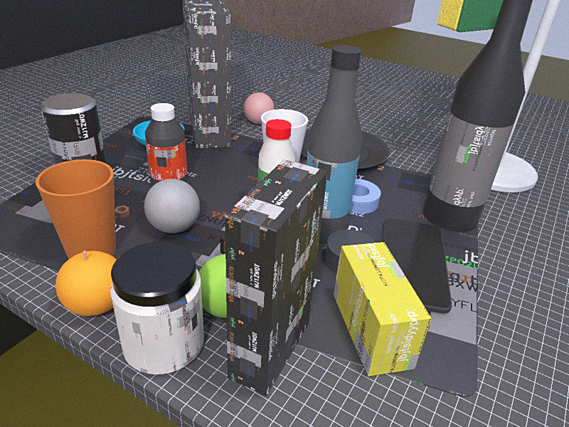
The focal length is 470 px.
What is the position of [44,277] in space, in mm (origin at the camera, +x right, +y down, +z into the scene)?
(-262, 70, 514)

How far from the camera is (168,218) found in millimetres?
550

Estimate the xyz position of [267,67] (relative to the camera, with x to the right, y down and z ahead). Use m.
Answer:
(-0.043, -0.358, 1.158)

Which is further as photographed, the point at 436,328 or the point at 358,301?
the point at 436,328

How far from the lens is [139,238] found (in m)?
0.58

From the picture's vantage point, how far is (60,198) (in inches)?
18.38

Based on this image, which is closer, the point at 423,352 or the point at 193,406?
the point at 193,406

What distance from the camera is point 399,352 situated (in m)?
0.42

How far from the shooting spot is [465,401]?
41.7 cm

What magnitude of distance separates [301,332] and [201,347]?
0.10 m

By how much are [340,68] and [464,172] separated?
0.709 ft

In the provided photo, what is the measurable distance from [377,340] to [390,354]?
2.8cm

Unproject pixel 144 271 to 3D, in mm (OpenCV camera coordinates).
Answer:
(-115, 48, 386)

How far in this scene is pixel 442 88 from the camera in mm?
1107

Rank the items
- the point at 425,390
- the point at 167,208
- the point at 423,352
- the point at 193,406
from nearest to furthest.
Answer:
1. the point at 193,406
2. the point at 425,390
3. the point at 423,352
4. the point at 167,208

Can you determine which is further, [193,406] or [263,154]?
[263,154]

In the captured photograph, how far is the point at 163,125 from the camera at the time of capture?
62.5 cm

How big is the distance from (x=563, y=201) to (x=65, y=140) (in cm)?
71.5

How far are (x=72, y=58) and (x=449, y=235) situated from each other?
973 millimetres

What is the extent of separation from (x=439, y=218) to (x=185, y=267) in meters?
0.38

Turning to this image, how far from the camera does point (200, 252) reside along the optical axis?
22.10 inches

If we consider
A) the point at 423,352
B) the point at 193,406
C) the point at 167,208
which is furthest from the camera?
the point at 167,208

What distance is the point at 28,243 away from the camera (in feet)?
1.83
